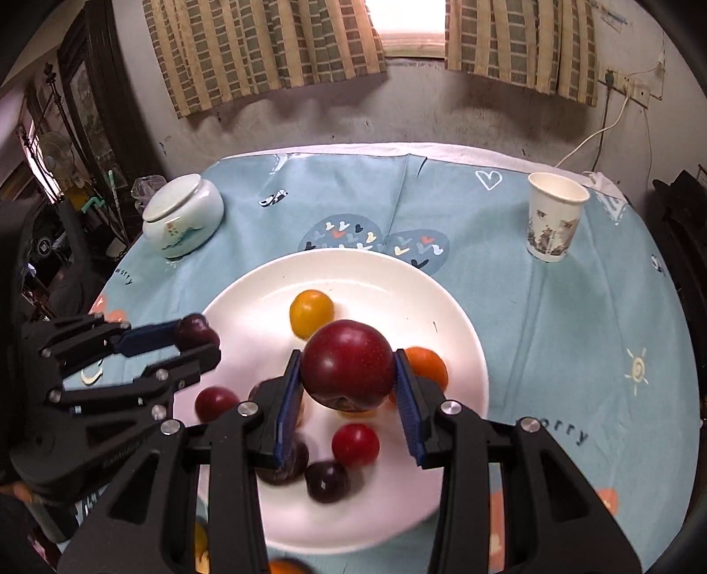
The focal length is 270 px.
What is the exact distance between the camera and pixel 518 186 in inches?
12.21

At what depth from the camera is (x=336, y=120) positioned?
0.83 m

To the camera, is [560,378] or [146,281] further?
[146,281]

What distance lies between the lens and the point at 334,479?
0.14m

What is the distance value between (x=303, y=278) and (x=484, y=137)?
0.83m

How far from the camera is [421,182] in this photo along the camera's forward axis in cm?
34.4

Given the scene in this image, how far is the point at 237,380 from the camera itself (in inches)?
8.43

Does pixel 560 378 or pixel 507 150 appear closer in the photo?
pixel 560 378

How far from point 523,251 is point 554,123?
0.75 m

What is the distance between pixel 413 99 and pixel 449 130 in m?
0.16

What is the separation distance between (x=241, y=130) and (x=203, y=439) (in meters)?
1.19

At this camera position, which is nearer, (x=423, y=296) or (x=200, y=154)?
(x=423, y=296)

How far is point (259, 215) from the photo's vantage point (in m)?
0.36

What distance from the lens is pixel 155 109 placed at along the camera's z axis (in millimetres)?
865

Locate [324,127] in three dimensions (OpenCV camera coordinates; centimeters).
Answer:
(-9.2, -58.4, 86.1)

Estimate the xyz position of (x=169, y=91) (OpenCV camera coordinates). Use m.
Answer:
(-0.747, -0.815, 0.704)

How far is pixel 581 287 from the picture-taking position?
208mm
